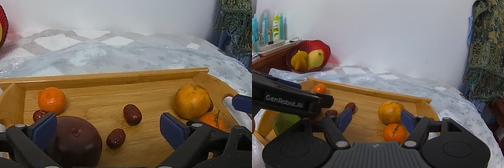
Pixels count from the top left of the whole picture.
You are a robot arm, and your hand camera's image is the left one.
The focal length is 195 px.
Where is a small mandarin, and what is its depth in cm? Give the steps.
Location: (51, 100)
Opposite edges: (37, 97), (66, 103)
Span in pixels = √((66 - 37)² + (103 - 97)²) = 30 px
True span ≈ 3.8 cm
Distance from the camera = focal length × true span / span in pixels = 195 × 3.8 / 30 = 24.7 cm
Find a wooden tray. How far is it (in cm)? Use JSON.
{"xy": [100, 77], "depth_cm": 29.9}
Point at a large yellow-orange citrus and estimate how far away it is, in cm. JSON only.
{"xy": [192, 101], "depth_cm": 23.9}
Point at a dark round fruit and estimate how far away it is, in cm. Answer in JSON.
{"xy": [77, 141], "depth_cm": 16.7}
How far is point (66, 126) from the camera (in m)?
0.176
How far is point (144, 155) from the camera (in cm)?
20.9
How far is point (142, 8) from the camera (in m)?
0.586
